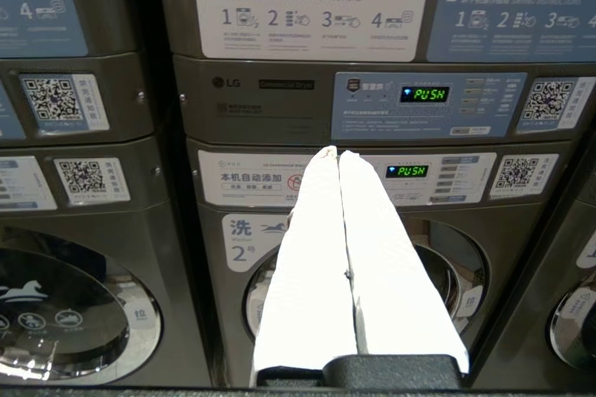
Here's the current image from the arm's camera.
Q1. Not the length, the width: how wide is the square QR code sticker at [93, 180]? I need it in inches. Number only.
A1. 3.8

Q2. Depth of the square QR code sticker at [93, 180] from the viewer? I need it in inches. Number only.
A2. 24.6

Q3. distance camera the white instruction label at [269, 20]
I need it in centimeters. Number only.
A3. 48.9

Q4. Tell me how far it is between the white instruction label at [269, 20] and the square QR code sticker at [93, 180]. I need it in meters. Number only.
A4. 0.384

